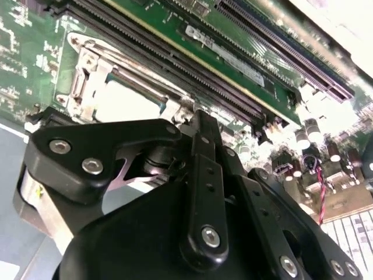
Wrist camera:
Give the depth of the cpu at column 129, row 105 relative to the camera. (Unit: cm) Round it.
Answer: 16 centimetres.
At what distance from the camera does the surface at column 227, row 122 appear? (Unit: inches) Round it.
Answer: 7 inches.
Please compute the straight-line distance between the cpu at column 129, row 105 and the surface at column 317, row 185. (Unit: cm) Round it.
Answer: 15 centimetres.
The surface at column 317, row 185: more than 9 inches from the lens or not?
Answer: No.
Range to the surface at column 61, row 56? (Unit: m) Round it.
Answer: 0.15 metres.
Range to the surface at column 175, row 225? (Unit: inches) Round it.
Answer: 3 inches.
